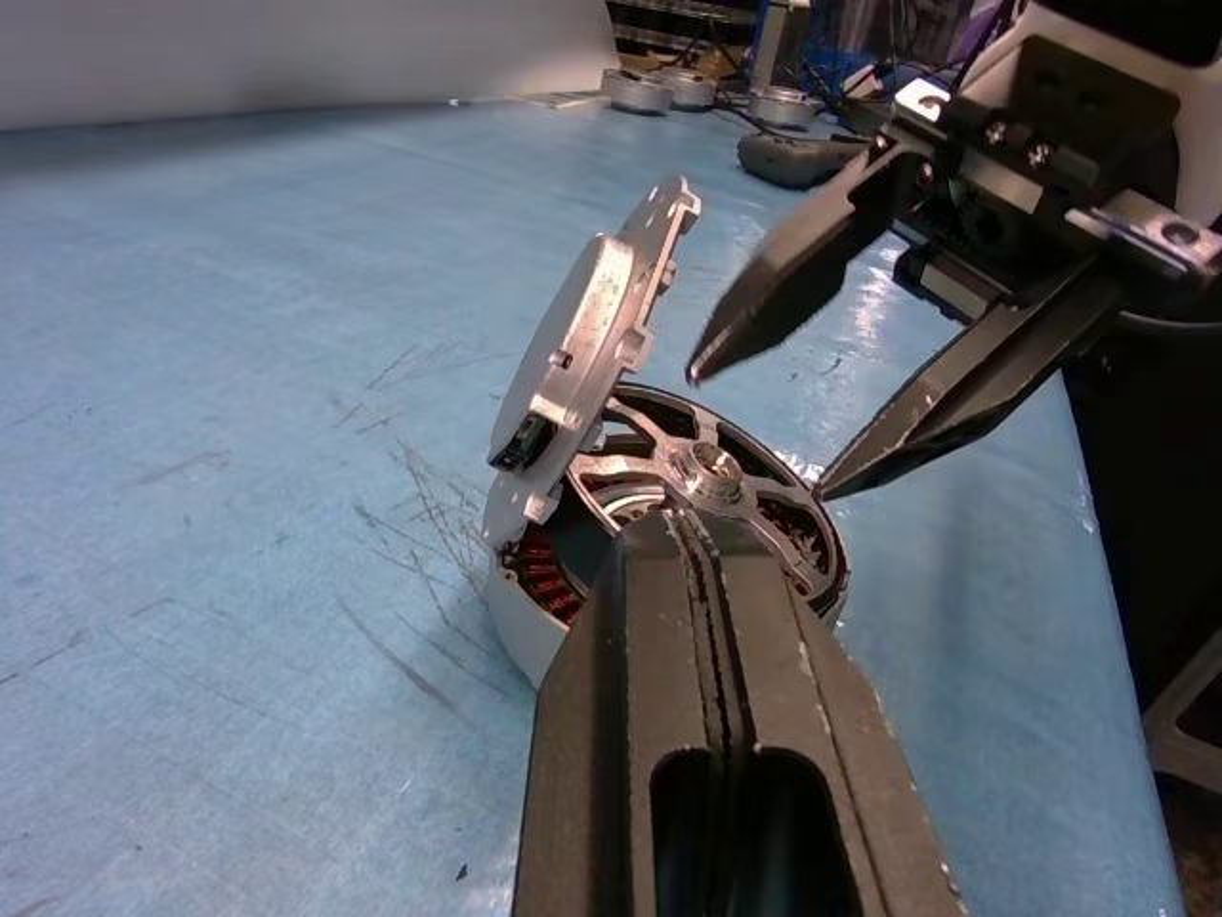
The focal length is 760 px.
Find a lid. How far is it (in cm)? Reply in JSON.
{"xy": [592, 335], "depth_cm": 12.5}
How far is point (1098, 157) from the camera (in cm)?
15.1
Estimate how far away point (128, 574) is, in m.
0.199
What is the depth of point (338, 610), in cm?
19.9
